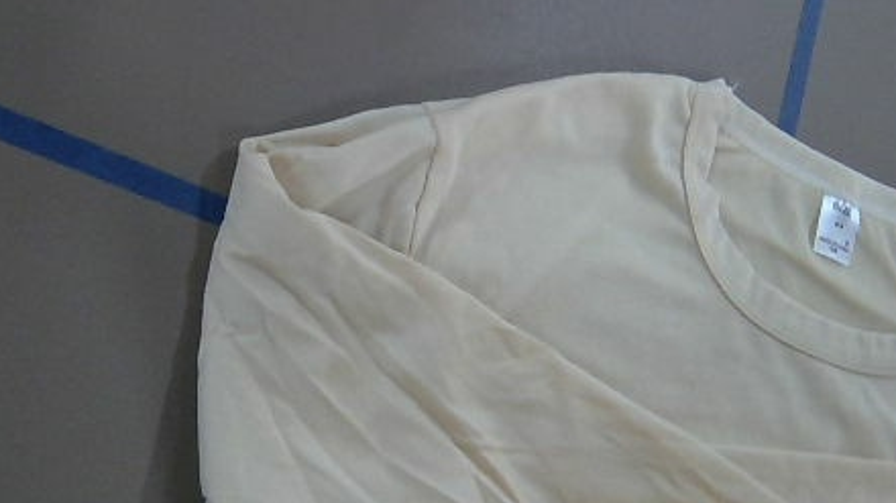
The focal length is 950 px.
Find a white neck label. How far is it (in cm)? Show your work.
Pixel: (842, 218)
Endpoints: (831, 259), (843, 201)
Size in the image = √((843 − 831)² + (259 − 201)²) = 59 px
Physical size ≈ 2.6 cm
Depth = focal length × physical size ÷ size in the image = 950 × 2.6 ÷ 59 = 41.9 cm
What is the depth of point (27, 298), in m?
0.29
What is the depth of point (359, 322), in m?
0.32
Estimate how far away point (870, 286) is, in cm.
40.1
